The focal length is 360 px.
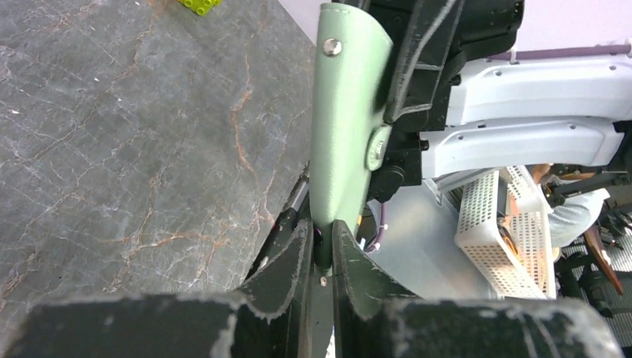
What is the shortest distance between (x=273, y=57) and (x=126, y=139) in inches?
11.12

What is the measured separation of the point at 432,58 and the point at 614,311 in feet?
12.22

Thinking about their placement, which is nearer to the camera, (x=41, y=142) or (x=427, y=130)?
(x=41, y=142)

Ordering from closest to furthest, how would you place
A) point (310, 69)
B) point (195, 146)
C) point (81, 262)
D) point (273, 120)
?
1. point (81, 262)
2. point (195, 146)
3. point (273, 120)
4. point (310, 69)

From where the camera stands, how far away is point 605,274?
2.75 m

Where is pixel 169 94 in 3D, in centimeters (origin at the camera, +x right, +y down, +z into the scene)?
(-15.0, -8.6, 37.3)

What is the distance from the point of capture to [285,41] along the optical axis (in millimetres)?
584

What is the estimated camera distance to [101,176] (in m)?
0.29

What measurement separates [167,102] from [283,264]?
322 mm

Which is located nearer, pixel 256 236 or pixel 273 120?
pixel 256 236

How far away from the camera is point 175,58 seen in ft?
1.31

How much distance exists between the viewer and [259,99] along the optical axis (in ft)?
1.55

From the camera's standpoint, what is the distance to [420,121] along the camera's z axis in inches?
12.76

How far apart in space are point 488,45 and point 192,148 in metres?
0.29

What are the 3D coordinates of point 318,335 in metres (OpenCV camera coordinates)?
(0.002, 0.165, 0.375)

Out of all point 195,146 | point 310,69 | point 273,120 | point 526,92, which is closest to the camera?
point 526,92

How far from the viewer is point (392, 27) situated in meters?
0.21

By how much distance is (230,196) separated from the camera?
0.38 metres

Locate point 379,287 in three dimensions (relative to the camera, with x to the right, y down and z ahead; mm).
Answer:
(14, 24, 79)

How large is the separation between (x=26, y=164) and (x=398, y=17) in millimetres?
271

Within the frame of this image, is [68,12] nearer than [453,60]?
No

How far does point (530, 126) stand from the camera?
1.172 feet

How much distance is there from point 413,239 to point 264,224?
0.32m
